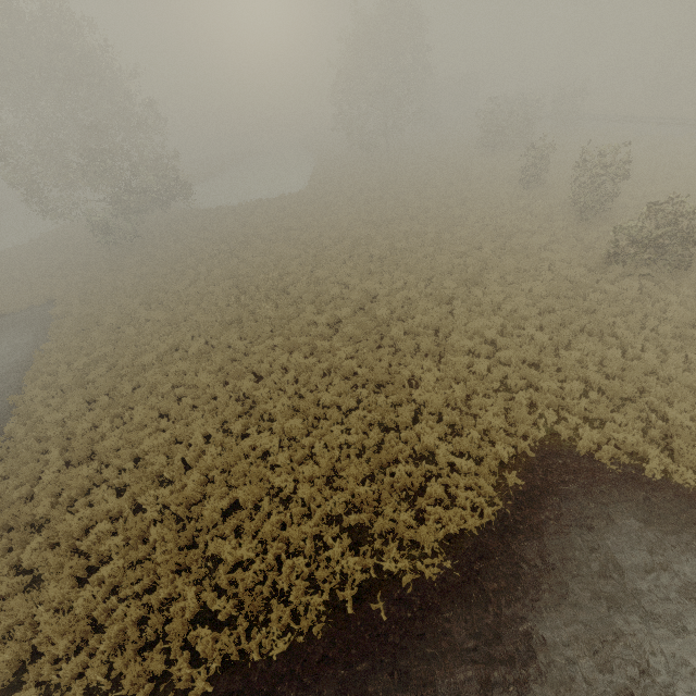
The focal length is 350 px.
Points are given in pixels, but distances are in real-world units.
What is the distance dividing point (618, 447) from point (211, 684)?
11.3 m

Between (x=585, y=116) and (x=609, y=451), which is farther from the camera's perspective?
(x=585, y=116)

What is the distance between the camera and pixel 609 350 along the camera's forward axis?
38.4 ft

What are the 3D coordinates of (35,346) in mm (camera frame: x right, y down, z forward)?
(-18671, -97, 20781)

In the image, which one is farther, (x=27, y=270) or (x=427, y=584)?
(x=27, y=270)

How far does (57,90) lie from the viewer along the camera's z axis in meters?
24.2

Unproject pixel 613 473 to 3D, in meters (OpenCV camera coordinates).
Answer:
(6.91, 3.26, 9.04)

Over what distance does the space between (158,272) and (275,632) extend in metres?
25.0

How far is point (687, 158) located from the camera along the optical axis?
23766 mm

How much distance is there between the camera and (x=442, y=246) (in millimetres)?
20812

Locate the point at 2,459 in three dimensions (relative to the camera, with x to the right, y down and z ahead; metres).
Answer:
(-13.51, 4.36, 13.62)

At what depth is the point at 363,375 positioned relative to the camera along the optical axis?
13.2 m

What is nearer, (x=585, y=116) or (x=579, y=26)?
(x=585, y=116)

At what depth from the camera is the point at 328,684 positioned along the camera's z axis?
272 inches

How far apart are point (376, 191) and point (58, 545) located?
101 ft

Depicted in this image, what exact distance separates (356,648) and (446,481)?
14.1 feet

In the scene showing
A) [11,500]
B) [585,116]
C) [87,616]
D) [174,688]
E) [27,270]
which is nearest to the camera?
[174,688]

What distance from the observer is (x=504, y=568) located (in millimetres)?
7887

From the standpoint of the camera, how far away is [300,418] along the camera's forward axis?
12312 mm

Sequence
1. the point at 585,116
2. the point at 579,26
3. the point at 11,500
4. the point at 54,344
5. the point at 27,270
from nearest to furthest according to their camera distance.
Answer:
the point at 11,500
the point at 54,344
the point at 27,270
the point at 585,116
the point at 579,26
